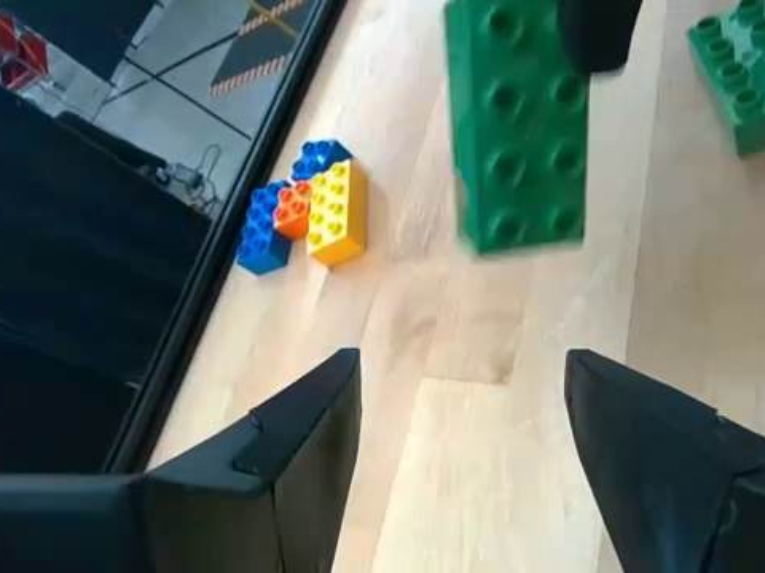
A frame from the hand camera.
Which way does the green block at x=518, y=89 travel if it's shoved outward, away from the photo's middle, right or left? right
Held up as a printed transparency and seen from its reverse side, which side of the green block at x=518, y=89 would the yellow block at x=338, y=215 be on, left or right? right
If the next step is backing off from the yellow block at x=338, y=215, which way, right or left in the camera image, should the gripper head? right
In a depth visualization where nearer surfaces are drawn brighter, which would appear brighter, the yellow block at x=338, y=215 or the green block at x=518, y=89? the green block
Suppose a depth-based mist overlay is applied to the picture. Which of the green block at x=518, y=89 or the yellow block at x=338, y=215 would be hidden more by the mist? the yellow block
